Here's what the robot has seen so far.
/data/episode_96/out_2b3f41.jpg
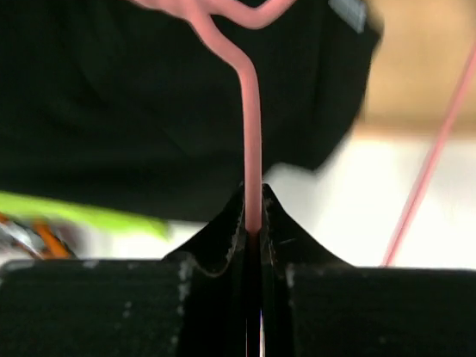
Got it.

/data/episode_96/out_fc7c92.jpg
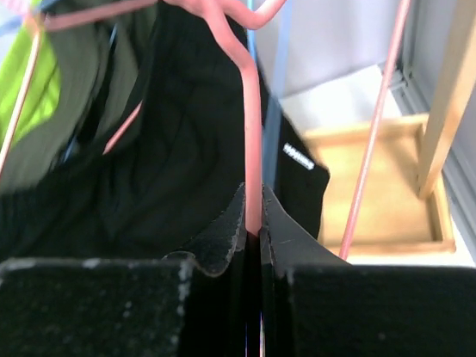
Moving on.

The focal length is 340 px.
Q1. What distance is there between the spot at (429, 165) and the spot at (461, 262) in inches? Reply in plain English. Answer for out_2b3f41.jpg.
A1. About 5.1 in, straight-line.

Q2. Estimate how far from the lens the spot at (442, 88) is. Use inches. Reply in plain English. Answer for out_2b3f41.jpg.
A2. It's roughly 16.9 in from the lens.

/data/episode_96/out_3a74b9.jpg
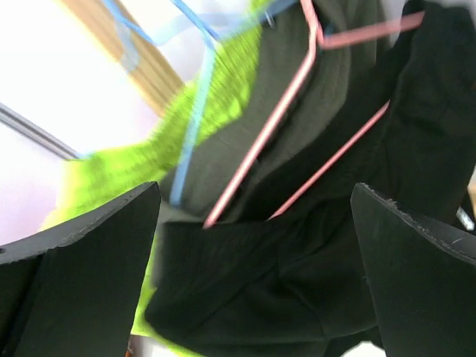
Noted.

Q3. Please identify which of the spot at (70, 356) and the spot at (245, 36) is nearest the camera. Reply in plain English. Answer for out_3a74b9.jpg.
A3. I'd say the spot at (70, 356).

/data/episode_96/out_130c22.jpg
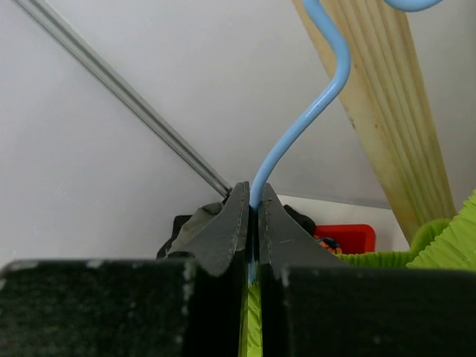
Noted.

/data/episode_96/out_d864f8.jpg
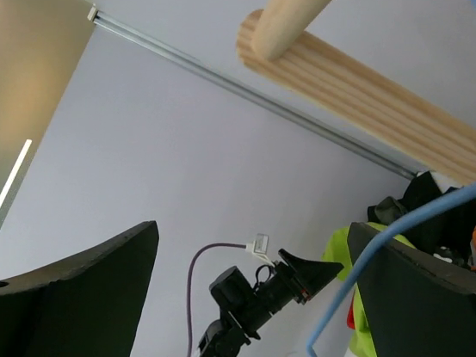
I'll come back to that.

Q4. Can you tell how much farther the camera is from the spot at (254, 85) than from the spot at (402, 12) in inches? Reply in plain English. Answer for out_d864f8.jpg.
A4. Around 18.1 in deeper.

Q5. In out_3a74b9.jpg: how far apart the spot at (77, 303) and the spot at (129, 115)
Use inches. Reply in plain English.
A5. It's about 23.1 in.

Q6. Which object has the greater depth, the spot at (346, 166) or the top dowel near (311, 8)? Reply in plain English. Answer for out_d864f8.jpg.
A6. The spot at (346, 166) is deeper.

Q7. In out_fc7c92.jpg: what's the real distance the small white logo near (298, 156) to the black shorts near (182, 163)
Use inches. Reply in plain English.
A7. roughly 9.2 in

